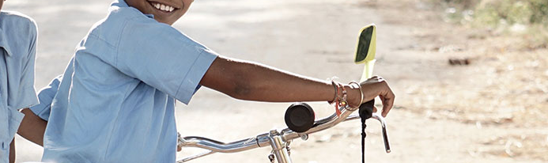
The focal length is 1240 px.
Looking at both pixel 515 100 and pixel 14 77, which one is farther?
pixel 515 100

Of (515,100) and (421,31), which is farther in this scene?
(421,31)

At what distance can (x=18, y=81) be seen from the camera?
7.84 feet

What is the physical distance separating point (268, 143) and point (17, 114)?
49 centimetres

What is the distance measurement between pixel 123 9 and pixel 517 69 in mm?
5786

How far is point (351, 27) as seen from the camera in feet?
32.4

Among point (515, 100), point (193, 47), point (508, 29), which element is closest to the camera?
point (193, 47)

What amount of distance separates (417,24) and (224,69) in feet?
26.1

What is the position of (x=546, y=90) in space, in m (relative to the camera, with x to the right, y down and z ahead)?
(1.57, 0.05, 7.15)

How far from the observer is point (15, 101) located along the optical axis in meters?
2.40

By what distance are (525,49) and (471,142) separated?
2.82 meters

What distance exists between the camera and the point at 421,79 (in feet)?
24.8

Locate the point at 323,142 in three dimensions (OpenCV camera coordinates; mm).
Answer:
(238, 292, 5916)

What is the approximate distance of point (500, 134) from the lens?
617 centimetres

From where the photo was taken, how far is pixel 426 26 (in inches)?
397

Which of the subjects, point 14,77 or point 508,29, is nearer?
point 14,77

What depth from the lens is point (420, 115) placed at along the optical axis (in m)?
6.56

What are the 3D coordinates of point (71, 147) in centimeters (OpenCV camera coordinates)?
(-40, 13, 243)

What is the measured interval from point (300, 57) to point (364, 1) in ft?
11.7

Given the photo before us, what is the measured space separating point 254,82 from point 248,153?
3508mm

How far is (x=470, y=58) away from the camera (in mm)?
8359

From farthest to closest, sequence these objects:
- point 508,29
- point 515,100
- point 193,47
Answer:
point 508,29
point 515,100
point 193,47

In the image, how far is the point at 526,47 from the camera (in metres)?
8.67
